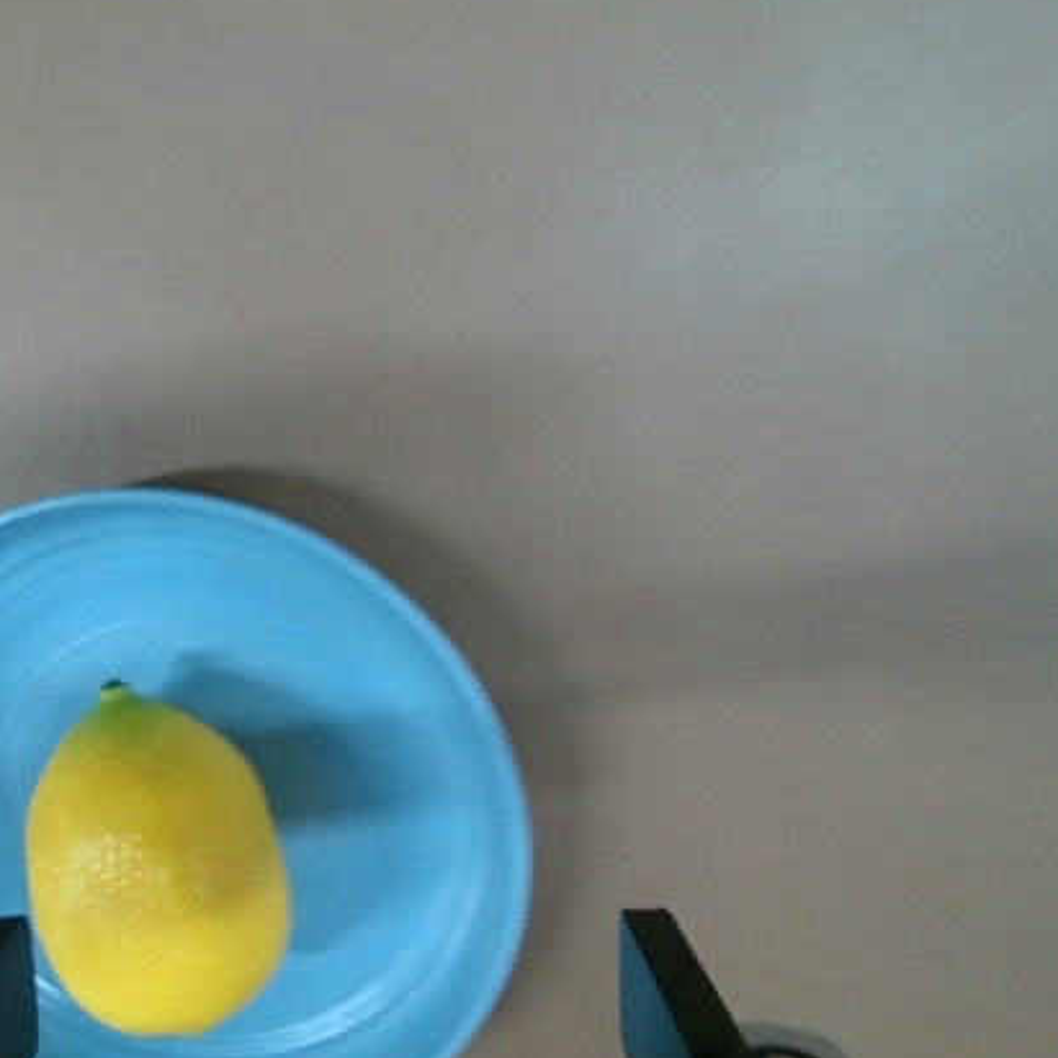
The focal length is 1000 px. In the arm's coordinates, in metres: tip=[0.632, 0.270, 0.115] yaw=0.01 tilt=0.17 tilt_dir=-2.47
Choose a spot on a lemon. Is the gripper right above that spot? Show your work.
Lemon: at (158, 868)
Going straight down, the gripper lands at: (403, 702)
Error right in the picture ≈ -0.051 m
Error up in the picture ≈ -0.025 m
Picture right, in the arm's axes = (cos(yaw), sin(yaw)) = (cos(0.01), sin(0.01)) = (1.000, 0.010)
Picture up, in the arm's axes = (-sin(yaw), cos(yaw)) = (-0.010, 1.000)
Move = error right * picture right + error up * picture up = -0.051 * (1.000, 0.010) + (-0.025) * (-0.010, 1.000) = (-0.051, -0.026) m
Goal = tip + move = (0.632, 0.270) + (-0.051, -0.026) = (0.581, 0.244) m
Distance to move = sqrt((-0.051)^2 + (-0.026)^2) = 0.057 m
Lined up (within 0.02 m)? 0.057 >= 0.02, so no
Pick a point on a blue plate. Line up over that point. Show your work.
Blue plate: at (196, 598)
Going straight down, the gripper lands at: (403, 702)
Error right in the picture ≈ -0.056 m
Error up in the picture ≈ 0.026 m
Picture right, in the arm's axes = (cos(yaw), sin(yaw)) = (cos(0.01), sin(0.01)) = (1.000, 0.010)
Picture up, in the arm's axes = (-sin(yaw), cos(yaw)) = (-0.010, 1.000)
Move = error right * picture right + error up * picture up = -0.056 * (1.000, 0.010) + 0.026 * (-0.010, 1.000) = (-0.056, 0.025) m
Goal = tip + move = (0.632, 0.270) + (-0.056, 0.025) = (0.576, 0.295) m
Distance to move = sqrt((-0.056)^2 + 0.025^2) = 0.061 m
Lined up before the move (within 0.02 m)? 0.061 >= 0.02, so no
